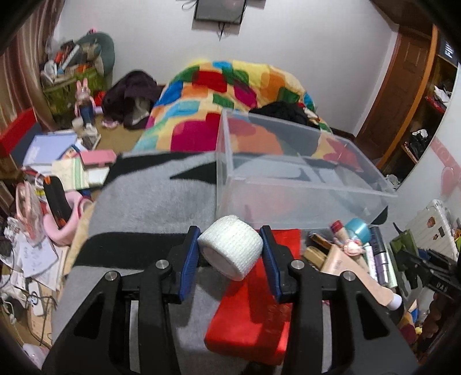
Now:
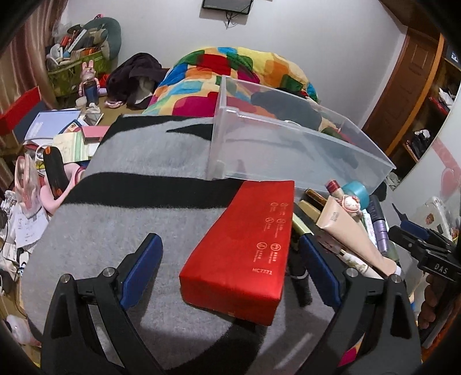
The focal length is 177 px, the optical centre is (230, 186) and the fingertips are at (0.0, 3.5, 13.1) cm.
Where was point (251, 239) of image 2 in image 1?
[262, 302]
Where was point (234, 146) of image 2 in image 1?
[241, 196]
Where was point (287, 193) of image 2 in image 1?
[294, 246]
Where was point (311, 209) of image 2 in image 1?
[315, 257]
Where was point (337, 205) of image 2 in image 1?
[340, 252]
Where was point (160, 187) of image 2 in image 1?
[171, 247]
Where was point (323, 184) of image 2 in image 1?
[327, 223]
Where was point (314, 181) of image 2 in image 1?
[318, 219]
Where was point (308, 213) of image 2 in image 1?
[313, 261]
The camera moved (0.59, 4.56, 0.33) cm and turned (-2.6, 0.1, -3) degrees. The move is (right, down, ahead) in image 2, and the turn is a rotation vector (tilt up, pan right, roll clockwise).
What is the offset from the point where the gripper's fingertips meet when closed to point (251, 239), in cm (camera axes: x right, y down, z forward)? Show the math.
In image 1: (262, 302)
Lens distortion: too large to triangulate
Depth by eye ≈ 10.3 cm
Right of the camera = (x − centre x) × depth / focal length = (251 − 230) × 10.3 / 177 = 1.2 cm
Down from the camera = (y − centre y) × depth / focal length = (239 − 186) × 10.3 / 177 = 3.1 cm
Offset = (right, down, depth) − fingertips = (1.2, 3.1, 10.3) − (0.0, 3.5, 13.1) = (1.2, -0.4, -2.8) cm
Between the fingers? maybe
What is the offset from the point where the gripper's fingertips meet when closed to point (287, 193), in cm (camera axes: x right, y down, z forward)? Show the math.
In image 1: (294, 246)
Lens distortion: too large to triangulate
Depth by eye ≈ 15.0 cm
Right of the camera ≈ 5.0 cm
Down from the camera ≈ 0.7 cm
Offset = (right, down, depth) − fingertips = (5.0, 0.7, 15.0) − (0.0, 3.5, 13.1) = (5.0, -2.8, 1.9) cm
Between the fingers? no
